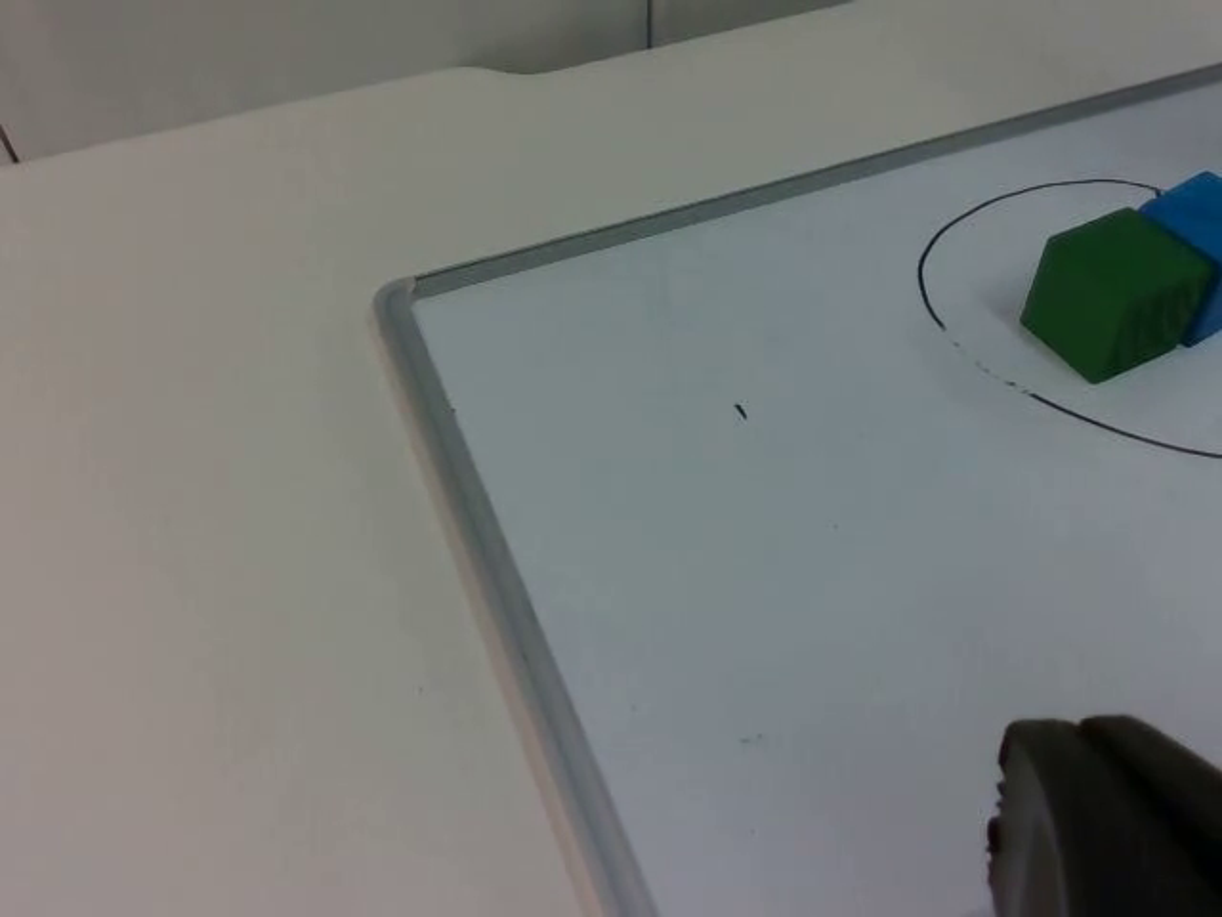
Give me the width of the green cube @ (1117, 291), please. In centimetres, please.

7.3 centimeters

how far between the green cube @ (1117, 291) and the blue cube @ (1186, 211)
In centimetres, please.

6.7 centimeters

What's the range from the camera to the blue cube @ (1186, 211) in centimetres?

53.4 centimeters

